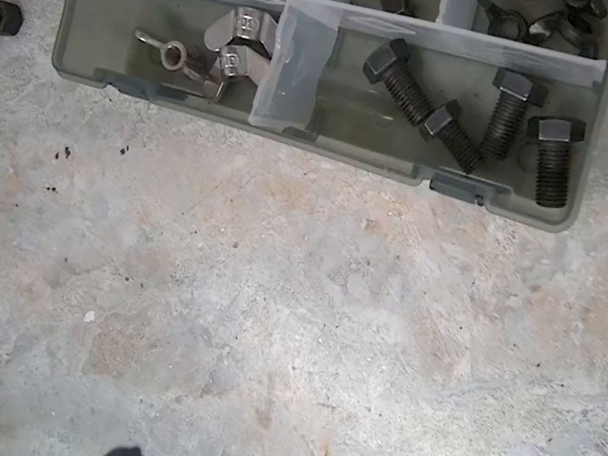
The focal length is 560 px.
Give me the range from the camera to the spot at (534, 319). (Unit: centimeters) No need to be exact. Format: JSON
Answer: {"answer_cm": 27}
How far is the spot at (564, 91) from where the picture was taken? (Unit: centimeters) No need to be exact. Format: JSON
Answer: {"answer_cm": 25}
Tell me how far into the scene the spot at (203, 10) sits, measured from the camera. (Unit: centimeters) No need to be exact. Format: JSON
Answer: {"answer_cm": 36}
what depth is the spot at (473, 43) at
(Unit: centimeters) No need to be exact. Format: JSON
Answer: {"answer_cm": 24}
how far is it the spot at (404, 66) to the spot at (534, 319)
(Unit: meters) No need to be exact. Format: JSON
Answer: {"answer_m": 0.14}
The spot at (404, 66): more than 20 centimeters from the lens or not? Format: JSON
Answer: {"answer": true}
